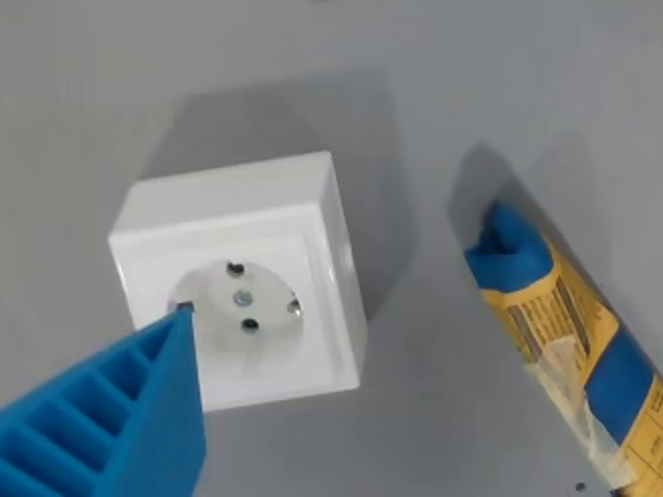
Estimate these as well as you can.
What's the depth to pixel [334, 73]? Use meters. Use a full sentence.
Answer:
The z-distance from the camera to pixel [334, 73] is 0.375m.
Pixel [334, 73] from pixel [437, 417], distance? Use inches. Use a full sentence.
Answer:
Pixel [334, 73] and pixel [437, 417] are 4.9in apart.
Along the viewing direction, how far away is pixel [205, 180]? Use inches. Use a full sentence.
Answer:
The camera is separated from pixel [205, 180] by 14.9in.
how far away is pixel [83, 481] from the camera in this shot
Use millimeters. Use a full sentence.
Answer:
Measured from the camera, pixel [83, 481] is 122mm away.
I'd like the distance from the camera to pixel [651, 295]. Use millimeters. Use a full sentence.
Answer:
The camera sees pixel [651, 295] at a depth of 398mm.
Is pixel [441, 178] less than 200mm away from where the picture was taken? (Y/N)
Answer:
N
